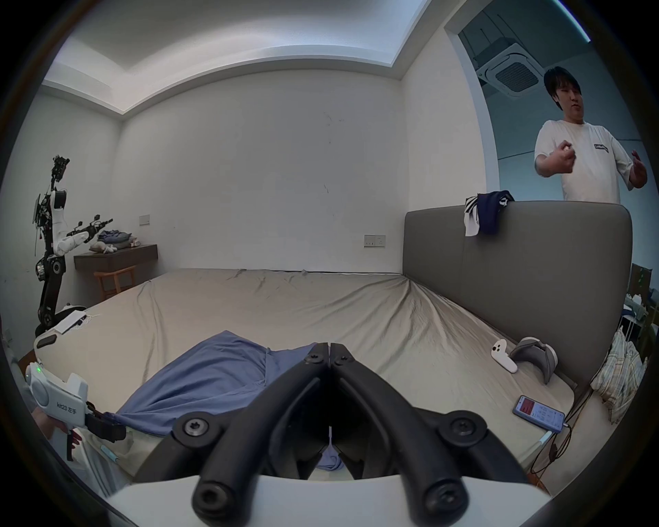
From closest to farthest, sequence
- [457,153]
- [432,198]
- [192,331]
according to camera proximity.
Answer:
1. [192,331]
2. [457,153]
3. [432,198]

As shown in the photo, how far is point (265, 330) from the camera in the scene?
0.64 m

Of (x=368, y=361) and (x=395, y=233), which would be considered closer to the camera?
(x=368, y=361)

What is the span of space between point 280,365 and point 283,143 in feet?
4.96

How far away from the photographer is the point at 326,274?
4.683ft

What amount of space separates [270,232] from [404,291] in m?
1.05

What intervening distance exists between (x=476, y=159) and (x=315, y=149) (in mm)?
1131

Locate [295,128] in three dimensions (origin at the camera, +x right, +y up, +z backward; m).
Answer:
(-0.274, 1.081, -1.301)

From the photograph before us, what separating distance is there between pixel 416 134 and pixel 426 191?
0.51 metres

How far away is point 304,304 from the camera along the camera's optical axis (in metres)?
0.89

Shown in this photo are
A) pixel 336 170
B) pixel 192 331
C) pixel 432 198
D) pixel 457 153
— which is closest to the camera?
pixel 192 331

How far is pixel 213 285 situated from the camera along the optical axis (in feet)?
3.51

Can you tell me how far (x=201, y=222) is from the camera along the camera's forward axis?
1387 mm

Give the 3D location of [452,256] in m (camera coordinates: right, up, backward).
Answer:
(0.625, 0.036, -0.863)

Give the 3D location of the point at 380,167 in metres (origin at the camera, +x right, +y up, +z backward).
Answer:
(0.412, 0.772, -1.411)

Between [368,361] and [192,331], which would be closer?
[368,361]

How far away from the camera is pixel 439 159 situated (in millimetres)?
993

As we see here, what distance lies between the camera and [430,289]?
3.577 ft

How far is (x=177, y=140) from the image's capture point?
3.934ft

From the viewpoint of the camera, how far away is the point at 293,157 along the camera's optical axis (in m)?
1.35

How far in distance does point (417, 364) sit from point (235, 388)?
1.556 feet

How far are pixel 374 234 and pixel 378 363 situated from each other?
46.04 inches

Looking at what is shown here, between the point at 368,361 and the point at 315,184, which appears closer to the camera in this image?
the point at 368,361
